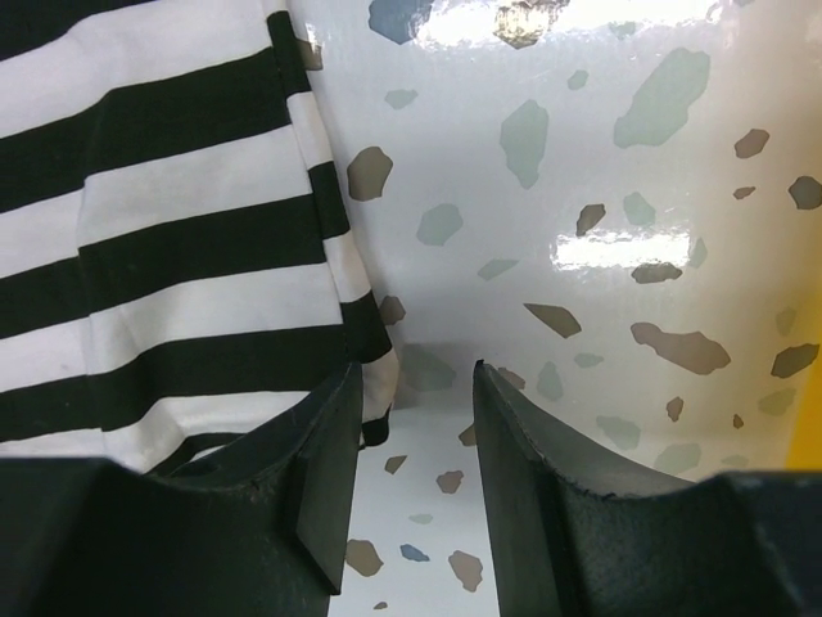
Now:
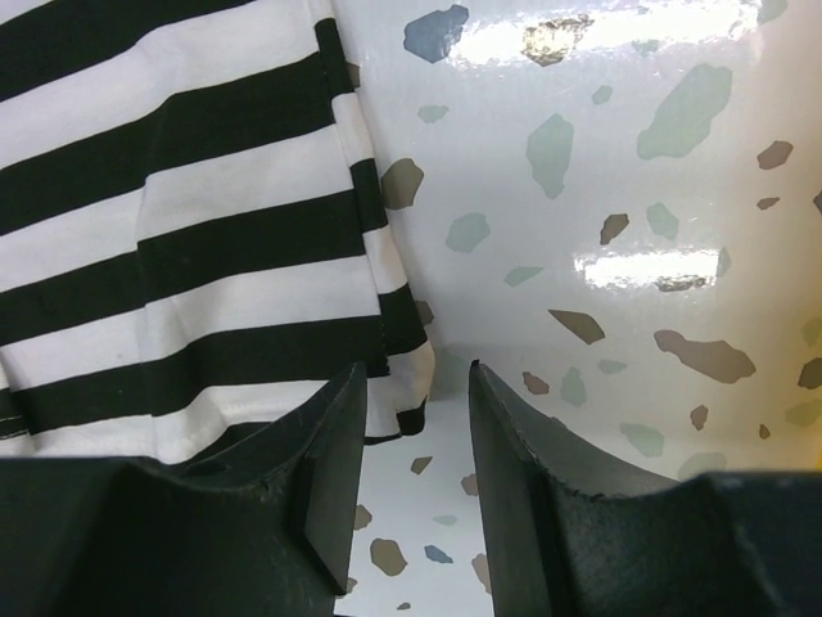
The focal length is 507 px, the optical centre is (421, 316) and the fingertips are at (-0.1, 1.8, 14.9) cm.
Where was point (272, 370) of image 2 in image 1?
[230, 381]
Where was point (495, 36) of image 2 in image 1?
[465, 16]
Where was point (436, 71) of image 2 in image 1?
[403, 53]
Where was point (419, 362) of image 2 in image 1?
[383, 371]
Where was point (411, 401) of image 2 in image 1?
[375, 411]
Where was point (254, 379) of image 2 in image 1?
[211, 390]
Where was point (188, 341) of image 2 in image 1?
[138, 351]
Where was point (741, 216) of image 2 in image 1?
[718, 206]
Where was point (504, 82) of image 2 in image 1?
[475, 66]
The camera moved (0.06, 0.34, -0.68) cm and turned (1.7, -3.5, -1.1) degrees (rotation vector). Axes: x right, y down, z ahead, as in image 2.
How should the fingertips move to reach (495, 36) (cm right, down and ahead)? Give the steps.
Same point in image 1: (465, 16)
Lens distortion: small
Corrected for the turn = (465, 16) rotated by (-1.7, 3.5, 1.1) degrees = (501, 35)
Shift in x = 501 - 495 = 6 px, too small to triangulate
Estimated depth ≈ 13.6 cm
Right of the camera = (x - centre x) × depth / focal length = (495 - 421) × 13.6 / 507 = 2.0 cm
Down from the camera = (y - centre y) × depth / focal length = (36 - 316) × 13.6 / 507 = -7.5 cm
Offset = (right, down, depth) - fingertips = (2.0, -7.5, 13.6) - (-0.1, 1.8, 14.9) = (2.1, -9.3, -1.3) cm
Would the fingertips close on that exact spot? no
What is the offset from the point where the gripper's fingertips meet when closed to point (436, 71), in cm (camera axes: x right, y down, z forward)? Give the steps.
Same point in image 1: (403, 53)
Lens distortion: small
Corrected for the turn = (403, 53) rotated by (-1.7, 3.5, 1.1) degrees = (439, 72)
Shift in x = 439 - 436 = 3 px, too small to triangulate
Estimated depth ≈ 14.1 cm
Right of the camera = (x - centre x) × depth / focal length = (436 - 421) × 14.1 / 507 = 0.4 cm
Down from the camera = (y - centre y) × depth / focal length = (71 - 316) × 14.1 / 507 = -6.8 cm
Offset = (right, down, depth) - fingertips = (0.4, -6.8, 14.1) - (-0.1, 1.8, 14.9) = (0.5, -8.6, -0.8) cm
Would the fingertips close on that exact spot? no
